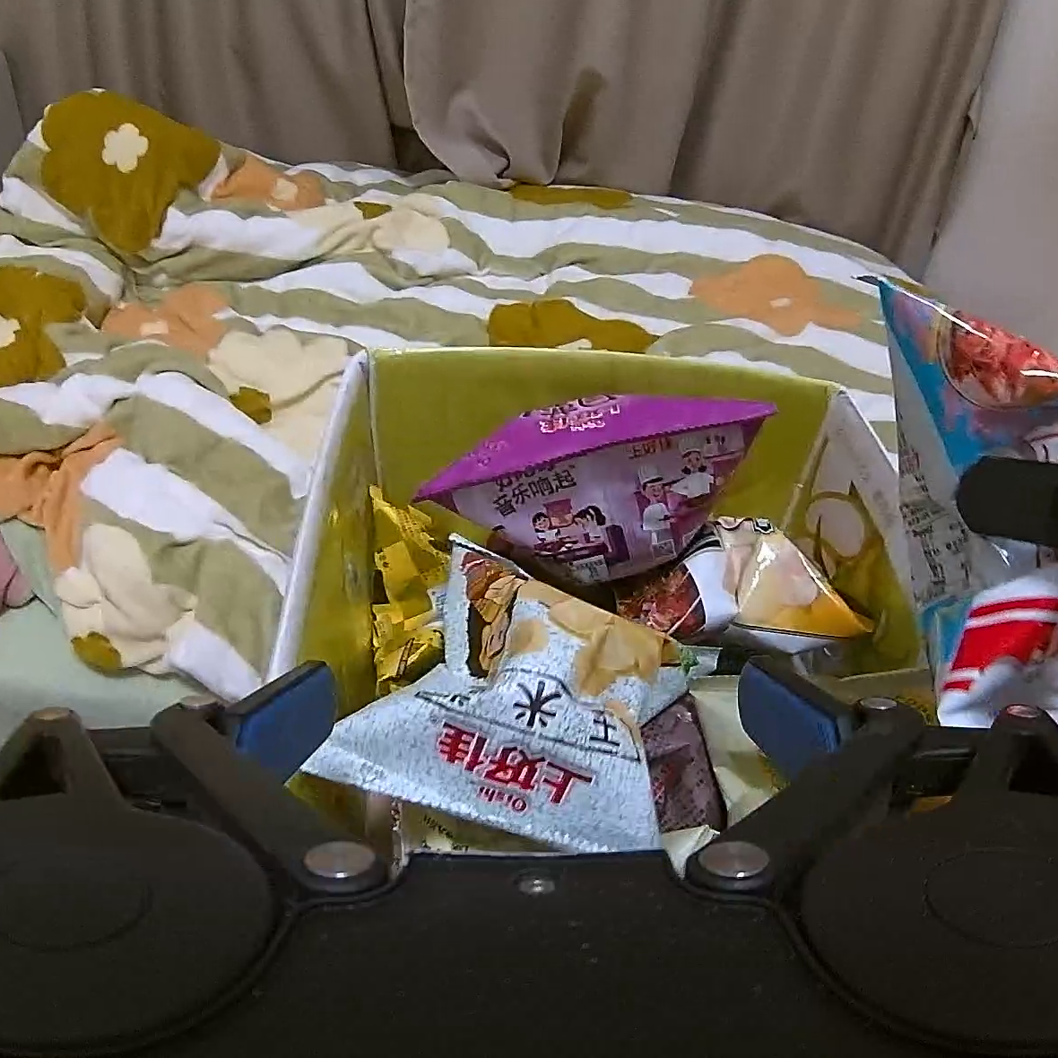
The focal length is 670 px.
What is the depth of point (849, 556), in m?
0.310
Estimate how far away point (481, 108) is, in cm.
109.3
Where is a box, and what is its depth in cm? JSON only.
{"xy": [411, 412], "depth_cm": 30.2}
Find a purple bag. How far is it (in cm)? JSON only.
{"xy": [604, 485], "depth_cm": 26.0}
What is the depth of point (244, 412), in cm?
66.9
